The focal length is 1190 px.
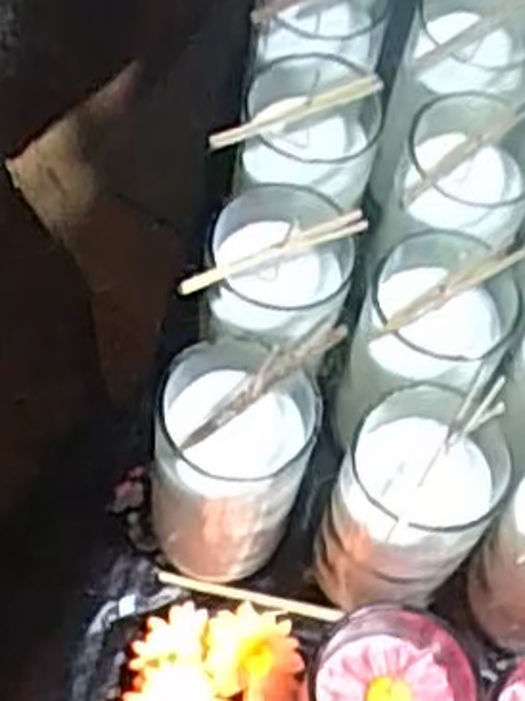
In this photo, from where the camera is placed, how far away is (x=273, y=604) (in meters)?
0.571

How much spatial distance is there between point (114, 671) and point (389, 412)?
180mm

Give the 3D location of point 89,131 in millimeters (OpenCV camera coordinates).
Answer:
(-138, -173, 962)

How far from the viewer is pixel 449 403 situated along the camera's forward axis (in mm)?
518

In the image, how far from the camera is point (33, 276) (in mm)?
1482

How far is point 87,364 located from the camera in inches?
56.93

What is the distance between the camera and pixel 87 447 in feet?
4.713

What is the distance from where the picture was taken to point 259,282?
1.834ft

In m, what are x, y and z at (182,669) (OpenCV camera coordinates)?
(-0.036, 0.144, 0.529)

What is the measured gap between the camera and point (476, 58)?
0.636 m

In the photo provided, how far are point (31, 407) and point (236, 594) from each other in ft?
3.005

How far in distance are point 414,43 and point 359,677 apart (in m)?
0.328

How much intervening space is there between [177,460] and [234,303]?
3.44 inches

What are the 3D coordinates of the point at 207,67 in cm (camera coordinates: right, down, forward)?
(-4.2, -21.5, 93.4)

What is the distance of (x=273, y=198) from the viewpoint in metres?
0.554

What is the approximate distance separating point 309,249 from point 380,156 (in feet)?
0.377

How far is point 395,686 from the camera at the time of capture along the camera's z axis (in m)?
0.492
